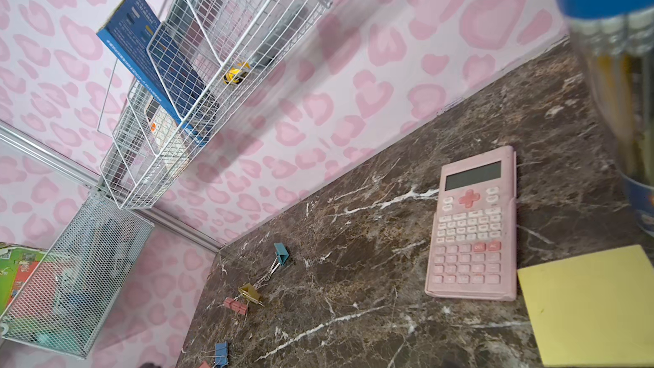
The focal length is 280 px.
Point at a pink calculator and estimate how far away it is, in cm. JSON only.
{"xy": [473, 245], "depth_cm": 28.9}
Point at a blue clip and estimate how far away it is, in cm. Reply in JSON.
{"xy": [283, 253], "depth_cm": 58.8}
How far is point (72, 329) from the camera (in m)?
0.636
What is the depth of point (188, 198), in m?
0.837
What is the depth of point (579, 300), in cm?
21.6
